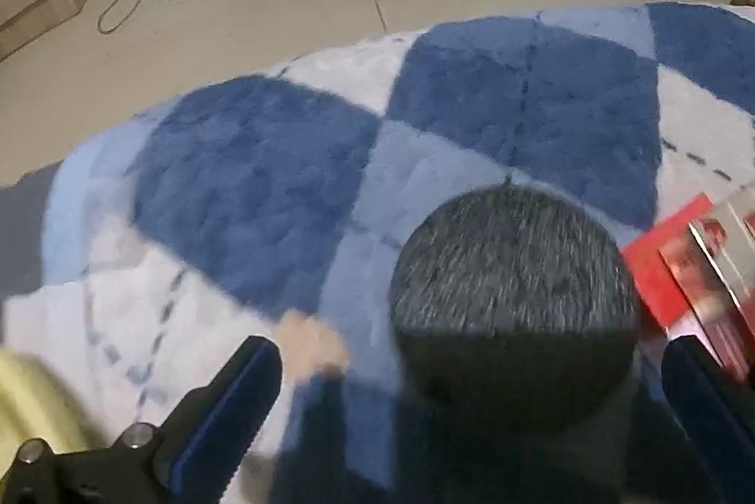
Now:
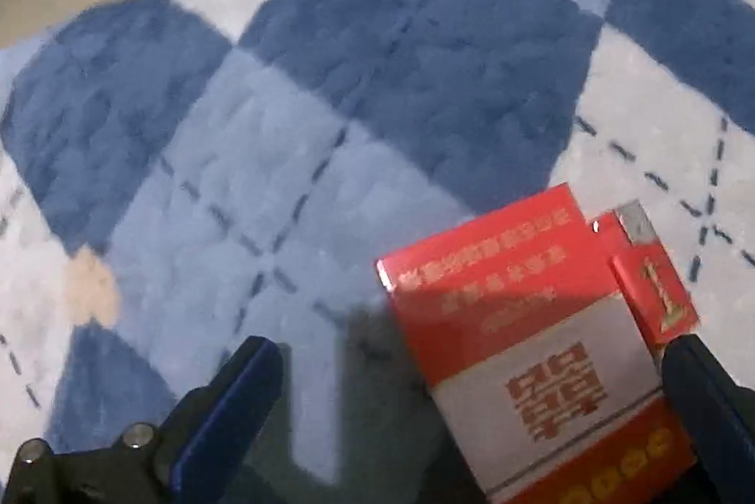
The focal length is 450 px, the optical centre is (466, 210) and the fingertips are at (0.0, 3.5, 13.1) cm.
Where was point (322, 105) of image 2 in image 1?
[484, 158]
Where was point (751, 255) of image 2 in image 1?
out of view
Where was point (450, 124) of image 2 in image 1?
[582, 158]
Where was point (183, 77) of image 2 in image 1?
[344, 148]
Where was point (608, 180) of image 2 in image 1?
[692, 180]
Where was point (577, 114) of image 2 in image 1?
[661, 136]
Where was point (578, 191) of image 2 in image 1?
[677, 191]
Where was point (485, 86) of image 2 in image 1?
[596, 127]
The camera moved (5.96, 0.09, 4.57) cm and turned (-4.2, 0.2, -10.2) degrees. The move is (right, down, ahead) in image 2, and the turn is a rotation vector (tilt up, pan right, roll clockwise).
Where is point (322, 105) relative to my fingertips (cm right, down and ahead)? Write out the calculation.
Same point in image 1: (484, 158)
Lens distortion: small
Without the rotation = (484, 158) rotated by (4.2, -0.2, 10.2) degrees = (495, 128)
Disparity in x = 495 − 322 = 173 px
Pixels from centre = 495 − 466 = 29 px
Depth = (focal length × move right − pixels from centre × move ahead) ÷ disparity = (450 × 5.96 − 29 × 4.57) ÷ 173 = (2682 − 132.53) ÷ 173 = 2549.47 ÷ 173 = 14.7 cm
Right of the camera ≈ -5.0 cm
Down from the camera ≈ -3.6 cm
Offset = (right, down, depth) − fingertips = (-5.0, -3.6, 14.7) − (0.0, 3.5, 13.1) = (-5.0, -7.1, 1.6) cm
Between the fingers? no
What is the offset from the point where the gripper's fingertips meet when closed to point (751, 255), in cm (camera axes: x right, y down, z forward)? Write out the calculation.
Same point in image 1: out of view, so can't triangulate
Estimated depth ≈ 14.3 cm
Right of the camera ≈ 10.7 cm
Down from the camera ≈ 1.7 cm
Offset = (right, down, depth) − fingertips = (10.7, 1.7, 14.3) − (0.0, 3.5, 13.1) = (10.7, -1.8, 1.2) cm
Between the fingers? no
